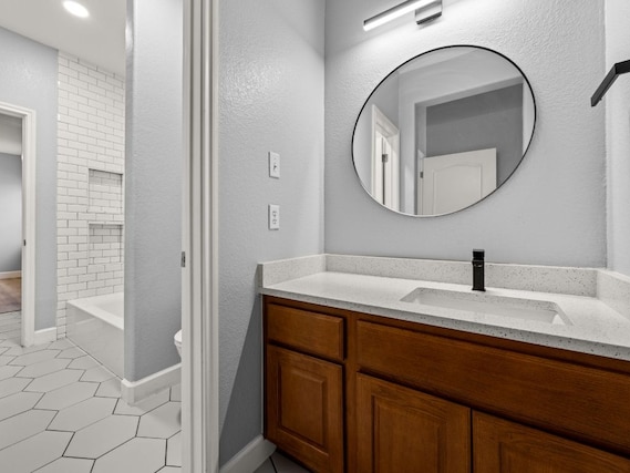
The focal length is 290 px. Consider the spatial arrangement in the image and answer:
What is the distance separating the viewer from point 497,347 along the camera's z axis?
861 mm

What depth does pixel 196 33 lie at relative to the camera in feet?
3.65

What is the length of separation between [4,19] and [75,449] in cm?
330

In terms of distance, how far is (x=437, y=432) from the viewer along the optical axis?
36.9 inches

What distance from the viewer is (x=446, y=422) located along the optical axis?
92 cm

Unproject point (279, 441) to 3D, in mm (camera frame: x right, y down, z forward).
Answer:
(-163, 919, 1310)

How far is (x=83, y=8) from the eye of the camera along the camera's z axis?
223 cm

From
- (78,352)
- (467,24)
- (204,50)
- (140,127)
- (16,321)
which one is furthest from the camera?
(16,321)

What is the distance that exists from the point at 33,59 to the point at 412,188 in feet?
11.6

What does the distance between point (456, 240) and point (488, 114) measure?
2.05 ft

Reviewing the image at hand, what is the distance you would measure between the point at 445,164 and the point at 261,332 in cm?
126

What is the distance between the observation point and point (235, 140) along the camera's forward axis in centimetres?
124

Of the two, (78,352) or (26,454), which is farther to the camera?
(78,352)

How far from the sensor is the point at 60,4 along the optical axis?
7.16 feet

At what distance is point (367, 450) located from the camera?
1076mm

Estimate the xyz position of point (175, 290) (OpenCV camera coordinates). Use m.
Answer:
(-0.99, 0.39, 2.03)

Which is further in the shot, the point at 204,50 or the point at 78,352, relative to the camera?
the point at 78,352

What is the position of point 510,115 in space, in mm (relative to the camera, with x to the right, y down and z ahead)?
(898, -557, 1405)

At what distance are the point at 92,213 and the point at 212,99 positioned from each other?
8.61ft

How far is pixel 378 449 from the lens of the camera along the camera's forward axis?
3.46 feet

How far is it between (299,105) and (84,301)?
2.72 meters

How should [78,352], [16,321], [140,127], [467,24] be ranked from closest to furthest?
[467,24]
[140,127]
[78,352]
[16,321]
